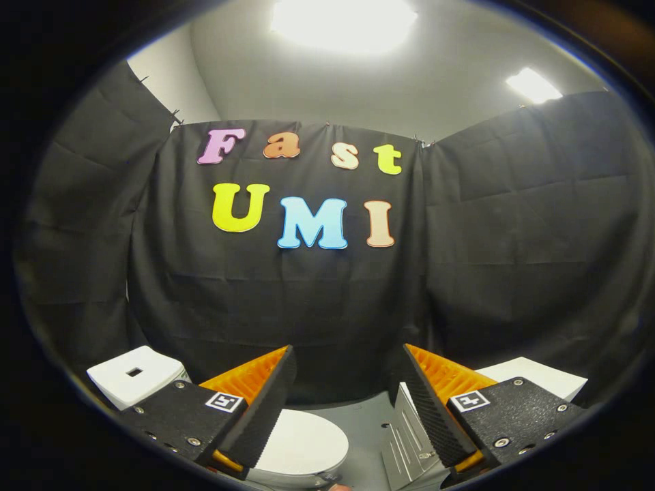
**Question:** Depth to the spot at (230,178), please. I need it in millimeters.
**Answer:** 1161 mm

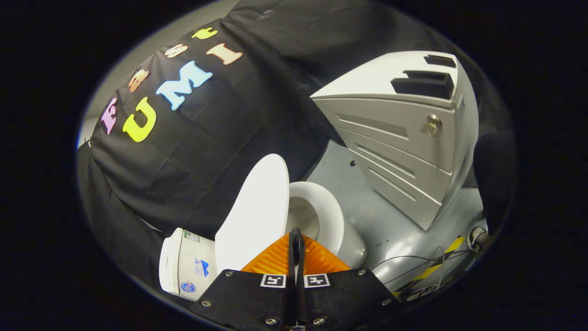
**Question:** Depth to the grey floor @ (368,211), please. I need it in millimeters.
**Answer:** 580 mm

